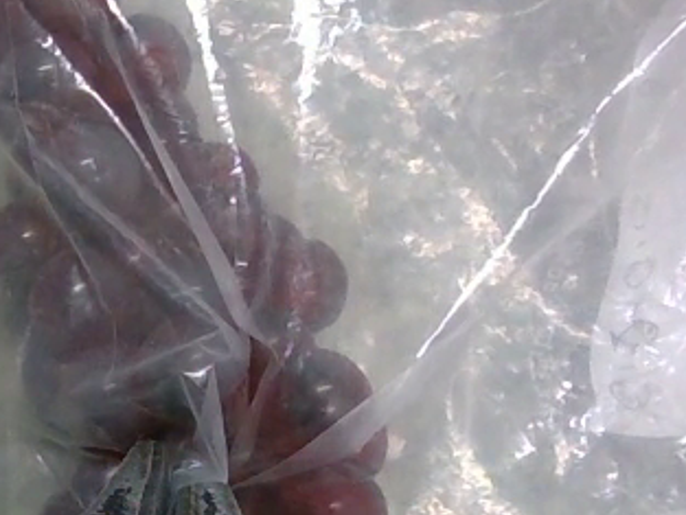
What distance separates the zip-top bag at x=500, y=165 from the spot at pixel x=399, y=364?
~7.9 cm

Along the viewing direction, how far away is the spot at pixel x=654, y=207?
~32.6 cm

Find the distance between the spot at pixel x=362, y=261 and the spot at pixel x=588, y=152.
~10.7 cm

